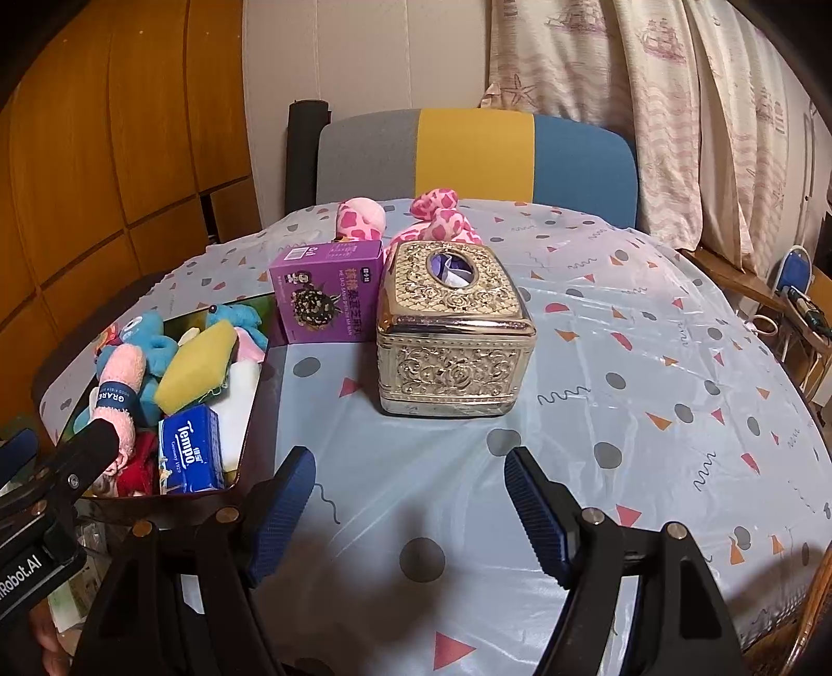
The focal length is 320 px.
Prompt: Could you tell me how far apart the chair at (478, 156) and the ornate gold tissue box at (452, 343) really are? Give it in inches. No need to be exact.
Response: 35 in.

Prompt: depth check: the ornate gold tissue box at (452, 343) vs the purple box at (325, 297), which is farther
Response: The purple box.

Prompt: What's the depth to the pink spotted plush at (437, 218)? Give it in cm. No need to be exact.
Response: 34 cm.

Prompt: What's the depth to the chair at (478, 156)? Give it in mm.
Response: 831 mm.

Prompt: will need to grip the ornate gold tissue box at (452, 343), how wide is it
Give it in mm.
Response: 117 mm.

